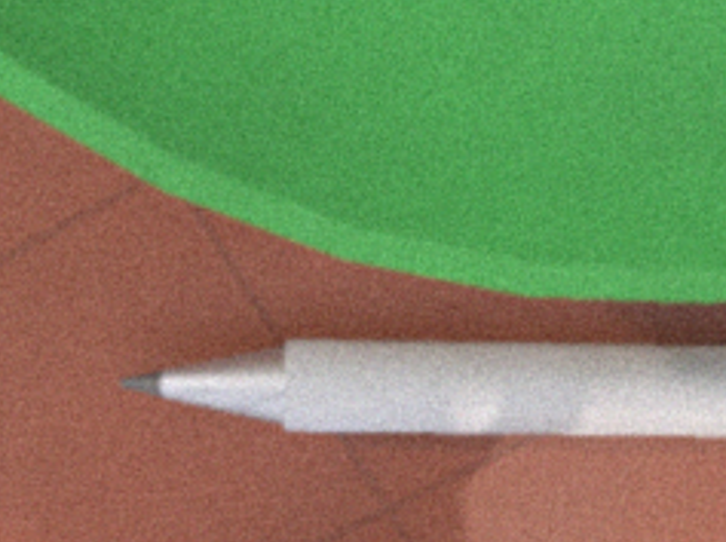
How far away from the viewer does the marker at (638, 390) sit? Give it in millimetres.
Approx. 162 mm.

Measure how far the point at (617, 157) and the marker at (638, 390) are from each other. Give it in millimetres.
Approx. 51 mm.

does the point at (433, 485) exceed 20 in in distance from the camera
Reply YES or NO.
NO.

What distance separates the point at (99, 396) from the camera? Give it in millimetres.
Approx. 174 mm.

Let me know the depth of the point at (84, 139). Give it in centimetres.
Approx. 10.1 cm.

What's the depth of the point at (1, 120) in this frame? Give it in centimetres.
Approx. 15.9 cm.

